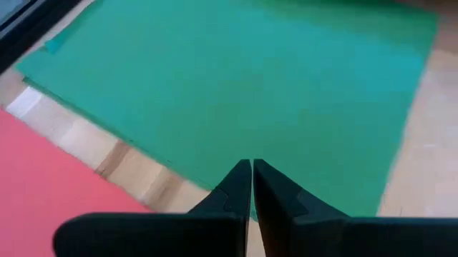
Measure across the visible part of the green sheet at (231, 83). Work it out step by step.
Physical size ≈ 33.6 cm
Opposite edges: (40, 49), (406, 115)
Size in pixels = √((406 − 40)² + (115 − 49)²) = 372 px
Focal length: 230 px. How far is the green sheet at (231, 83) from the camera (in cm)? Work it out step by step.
Depth = focal length × physical size ÷ size in pixels = 230 × 33.6 ÷ 372 = 20.8 cm
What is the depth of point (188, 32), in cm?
22.5
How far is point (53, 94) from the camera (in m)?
0.206
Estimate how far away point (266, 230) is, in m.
0.081
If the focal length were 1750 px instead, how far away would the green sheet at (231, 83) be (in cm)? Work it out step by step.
Depth = focal length × physical size ÷ size in pixels = 1750 × 33.6 ÷ 372 = 158.1 cm
